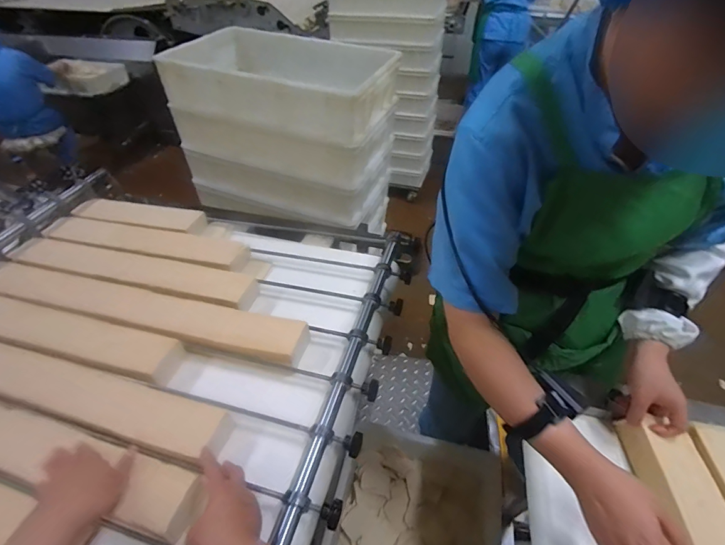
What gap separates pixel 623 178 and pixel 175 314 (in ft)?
2.623

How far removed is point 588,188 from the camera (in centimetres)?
49.1

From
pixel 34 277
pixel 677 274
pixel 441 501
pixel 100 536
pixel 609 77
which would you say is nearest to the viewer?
pixel 609 77

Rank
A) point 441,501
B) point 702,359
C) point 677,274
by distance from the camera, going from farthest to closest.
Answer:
1. point 702,359
2. point 441,501
3. point 677,274

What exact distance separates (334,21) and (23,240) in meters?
2.085

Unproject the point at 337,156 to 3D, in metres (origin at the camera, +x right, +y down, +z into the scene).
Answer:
(-0.075, -0.352, 1.173)

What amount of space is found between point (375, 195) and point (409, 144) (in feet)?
4.527

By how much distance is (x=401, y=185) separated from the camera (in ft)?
8.845

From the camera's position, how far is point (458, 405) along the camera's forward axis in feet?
3.612

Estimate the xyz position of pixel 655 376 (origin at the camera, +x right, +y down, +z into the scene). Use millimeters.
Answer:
(454, 161, 601)

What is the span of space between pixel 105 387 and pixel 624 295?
2.923 ft

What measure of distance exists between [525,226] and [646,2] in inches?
9.85

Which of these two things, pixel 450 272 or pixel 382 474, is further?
pixel 382 474

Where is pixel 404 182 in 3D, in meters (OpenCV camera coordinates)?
(0.294, -0.624, 2.688)

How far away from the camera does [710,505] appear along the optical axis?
0.549 meters

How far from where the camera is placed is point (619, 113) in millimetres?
416

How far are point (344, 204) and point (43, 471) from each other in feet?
3.097

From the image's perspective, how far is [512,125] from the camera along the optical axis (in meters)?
0.457

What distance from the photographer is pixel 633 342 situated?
25.56 inches

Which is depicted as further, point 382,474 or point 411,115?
point 411,115

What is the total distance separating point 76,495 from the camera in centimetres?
47.2

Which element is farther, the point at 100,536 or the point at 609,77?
the point at 100,536

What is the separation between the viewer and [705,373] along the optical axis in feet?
6.417
